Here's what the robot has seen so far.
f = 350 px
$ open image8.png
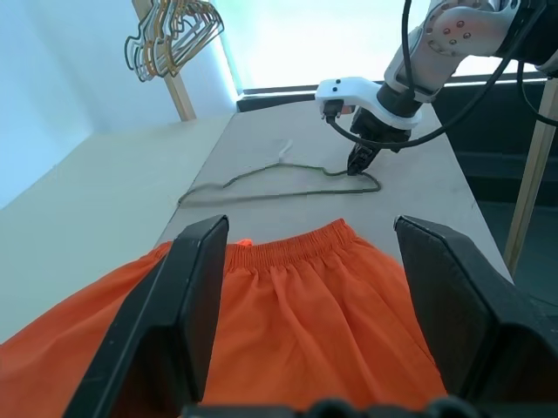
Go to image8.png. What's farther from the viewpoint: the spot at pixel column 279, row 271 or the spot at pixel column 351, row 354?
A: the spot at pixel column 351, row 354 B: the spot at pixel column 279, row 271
B: the spot at pixel column 279, row 271

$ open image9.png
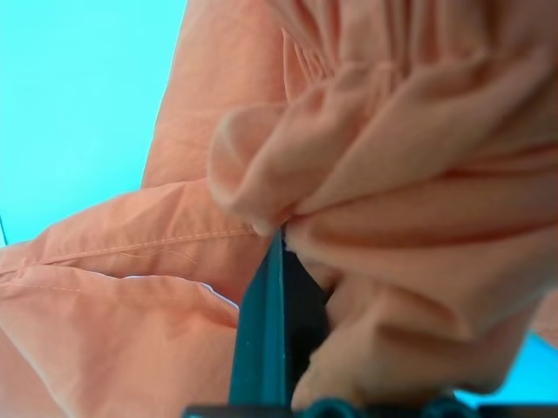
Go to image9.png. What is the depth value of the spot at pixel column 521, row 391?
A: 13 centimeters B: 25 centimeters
A: 13 centimeters

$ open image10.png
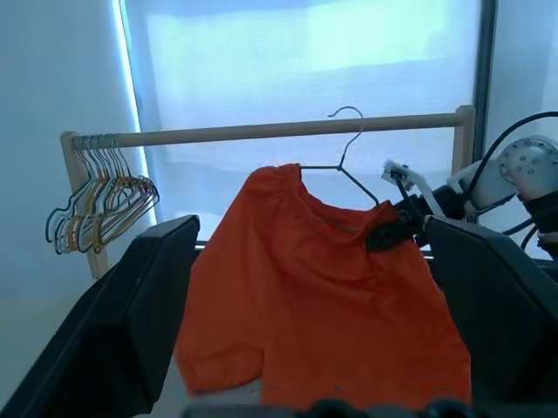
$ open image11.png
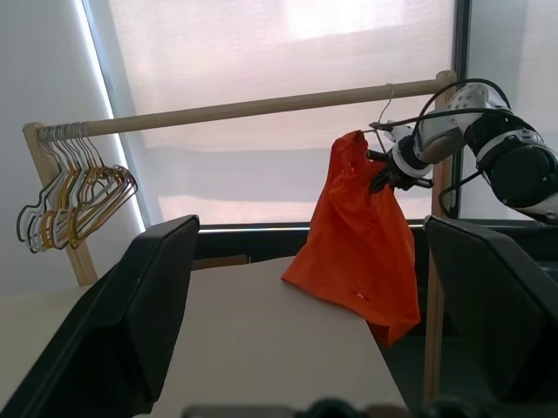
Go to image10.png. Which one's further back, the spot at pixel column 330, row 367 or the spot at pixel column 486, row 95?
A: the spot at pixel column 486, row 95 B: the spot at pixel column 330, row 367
A: the spot at pixel column 486, row 95

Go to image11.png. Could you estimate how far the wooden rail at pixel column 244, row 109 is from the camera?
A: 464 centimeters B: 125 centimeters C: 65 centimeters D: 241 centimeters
C: 65 centimeters

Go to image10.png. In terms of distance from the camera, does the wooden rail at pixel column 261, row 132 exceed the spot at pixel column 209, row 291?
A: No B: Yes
B: Yes

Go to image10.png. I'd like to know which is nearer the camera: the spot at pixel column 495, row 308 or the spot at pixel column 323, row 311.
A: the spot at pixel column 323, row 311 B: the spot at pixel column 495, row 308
B: the spot at pixel column 495, row 308

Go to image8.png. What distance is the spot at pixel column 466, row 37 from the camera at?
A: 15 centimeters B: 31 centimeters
B: 31 centimeters

